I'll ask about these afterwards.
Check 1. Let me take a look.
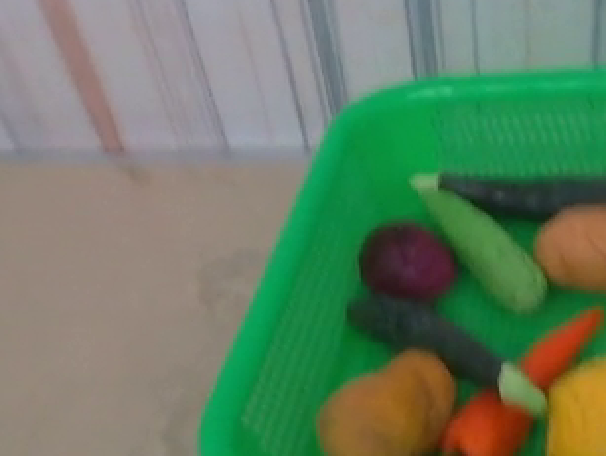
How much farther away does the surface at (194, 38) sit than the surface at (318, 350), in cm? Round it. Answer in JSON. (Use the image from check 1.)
{"value_cm": 23}
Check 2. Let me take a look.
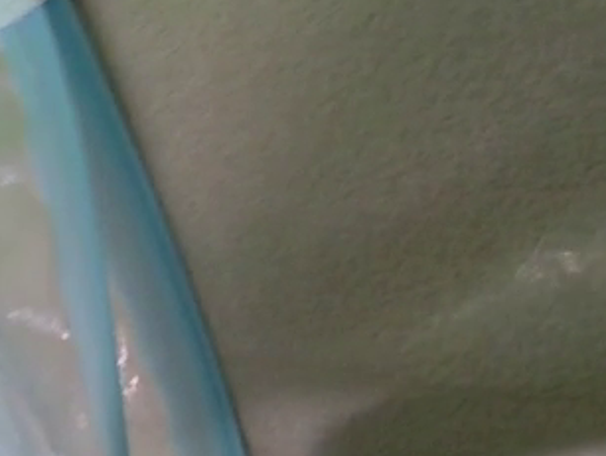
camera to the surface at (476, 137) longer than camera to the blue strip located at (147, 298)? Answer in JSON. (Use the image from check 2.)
{"value": false}
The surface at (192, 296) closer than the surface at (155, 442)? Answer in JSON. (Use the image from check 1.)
{"value": false}
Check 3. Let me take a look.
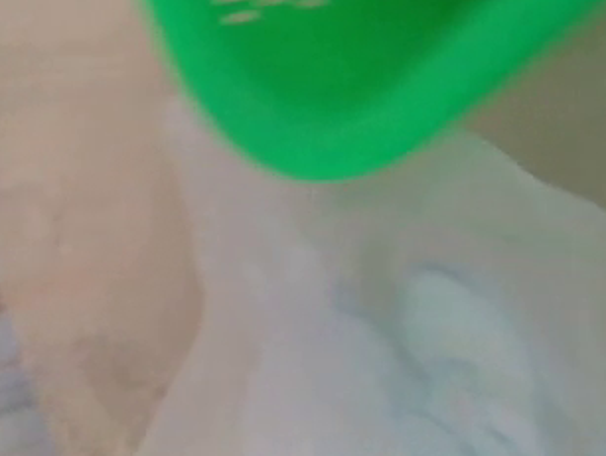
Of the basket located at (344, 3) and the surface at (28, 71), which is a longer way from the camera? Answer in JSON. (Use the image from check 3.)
{"value": "surface at (28, 71)"}
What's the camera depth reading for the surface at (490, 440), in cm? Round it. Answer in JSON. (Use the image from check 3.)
{"value_cm": 30}
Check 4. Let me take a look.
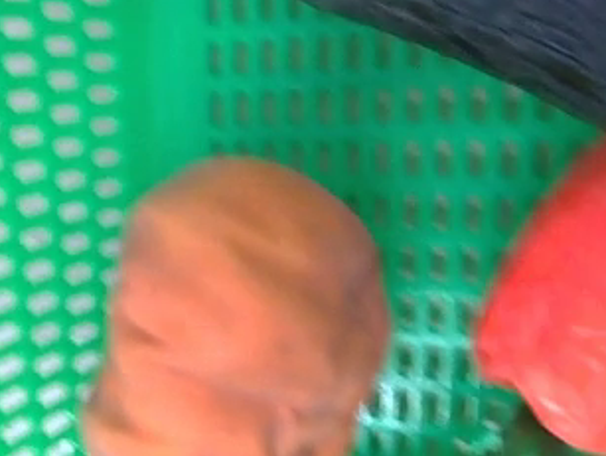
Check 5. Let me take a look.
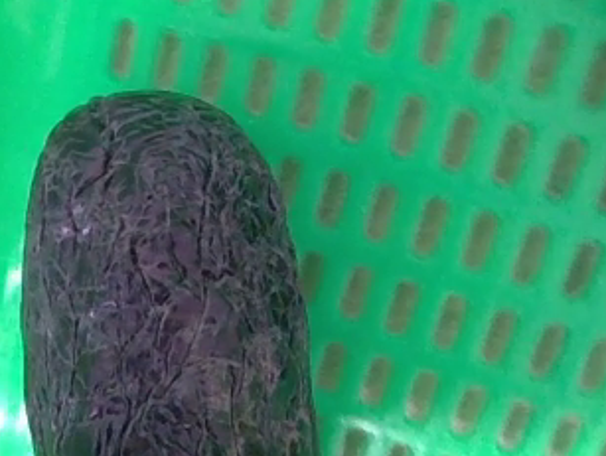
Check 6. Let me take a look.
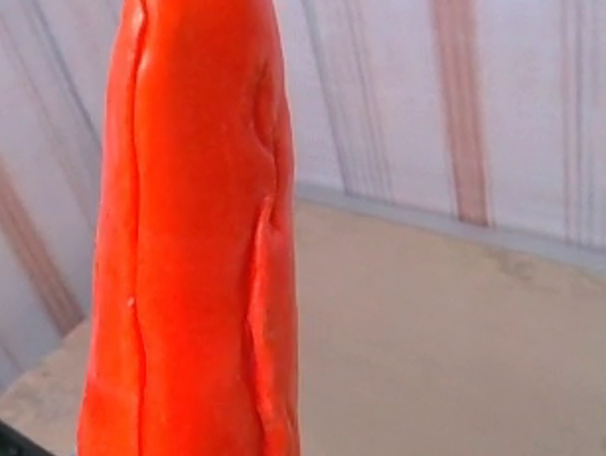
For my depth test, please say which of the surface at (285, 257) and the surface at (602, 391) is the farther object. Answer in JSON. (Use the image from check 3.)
{"value": "surface at (285, 257)"}
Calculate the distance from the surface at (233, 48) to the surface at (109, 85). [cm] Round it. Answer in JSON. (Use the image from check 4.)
{"value_cm": 3}
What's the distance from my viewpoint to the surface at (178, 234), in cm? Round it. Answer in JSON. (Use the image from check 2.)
{"value_cm": 10}
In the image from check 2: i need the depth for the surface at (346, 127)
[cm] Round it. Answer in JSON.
{"value_cm": 7}
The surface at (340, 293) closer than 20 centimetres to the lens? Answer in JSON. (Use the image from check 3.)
{"value": false}
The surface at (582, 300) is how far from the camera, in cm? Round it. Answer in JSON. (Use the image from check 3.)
{"value_cm": 26}
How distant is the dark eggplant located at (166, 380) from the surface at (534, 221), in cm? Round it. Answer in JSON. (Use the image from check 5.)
{"value_cm": 5}
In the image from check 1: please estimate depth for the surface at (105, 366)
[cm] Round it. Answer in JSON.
{"value_cm": 58}
